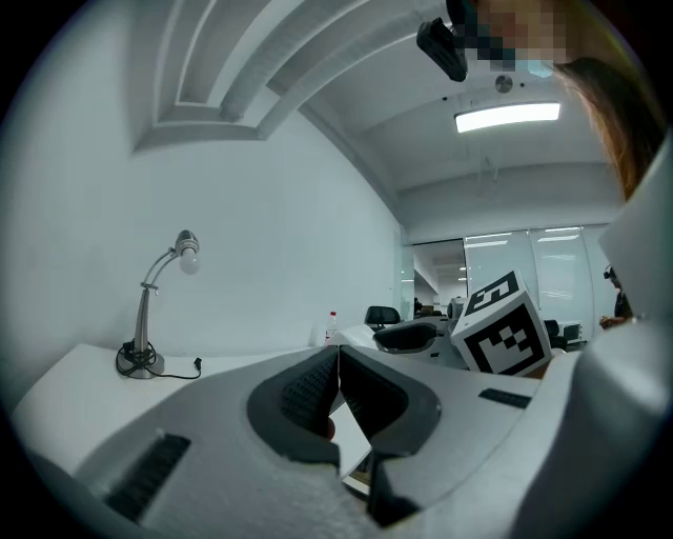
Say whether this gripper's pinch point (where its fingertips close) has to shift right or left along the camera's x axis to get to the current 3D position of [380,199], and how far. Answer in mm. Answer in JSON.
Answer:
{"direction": "right", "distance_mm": 521}

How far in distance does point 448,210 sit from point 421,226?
1.877 feet

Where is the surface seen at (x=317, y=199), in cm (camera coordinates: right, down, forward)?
(-13.8, -46.4, 100.9)

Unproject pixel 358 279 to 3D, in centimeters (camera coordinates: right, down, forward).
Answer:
(17.2, 9.0, 132.5)

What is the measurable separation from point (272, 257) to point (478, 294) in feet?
2.570

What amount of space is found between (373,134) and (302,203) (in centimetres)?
194.6

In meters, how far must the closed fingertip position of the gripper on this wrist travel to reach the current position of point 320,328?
0.921

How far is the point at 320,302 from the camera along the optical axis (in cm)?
97.7

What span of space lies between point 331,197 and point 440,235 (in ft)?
6.944

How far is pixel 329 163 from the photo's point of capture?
3.733 feet

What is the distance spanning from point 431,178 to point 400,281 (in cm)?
202.1

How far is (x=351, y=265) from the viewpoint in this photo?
1.261m

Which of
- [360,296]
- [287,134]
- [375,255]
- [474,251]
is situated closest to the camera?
[287,134]

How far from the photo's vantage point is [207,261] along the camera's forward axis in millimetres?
526

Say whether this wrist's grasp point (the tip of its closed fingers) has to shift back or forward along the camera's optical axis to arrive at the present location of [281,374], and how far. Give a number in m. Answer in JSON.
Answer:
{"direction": "back", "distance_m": 0.044}

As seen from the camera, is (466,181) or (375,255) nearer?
(375,255)

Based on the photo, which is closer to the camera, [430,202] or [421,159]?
[421,159]

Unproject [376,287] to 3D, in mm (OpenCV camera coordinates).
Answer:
(402, 196, 1592)

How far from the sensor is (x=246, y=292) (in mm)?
644

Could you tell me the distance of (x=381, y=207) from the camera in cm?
184.8

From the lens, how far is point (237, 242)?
622 millimetres

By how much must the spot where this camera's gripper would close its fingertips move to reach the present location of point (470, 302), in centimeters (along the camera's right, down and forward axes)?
(12.3, -2.0, 1.8)

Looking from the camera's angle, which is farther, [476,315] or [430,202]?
[430,202]

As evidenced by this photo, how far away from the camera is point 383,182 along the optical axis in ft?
7.758

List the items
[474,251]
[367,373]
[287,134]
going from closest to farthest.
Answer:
[367,373]
[287,134]
[474,251]

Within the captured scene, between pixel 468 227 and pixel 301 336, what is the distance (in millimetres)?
2830

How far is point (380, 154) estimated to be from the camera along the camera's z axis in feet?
7.125
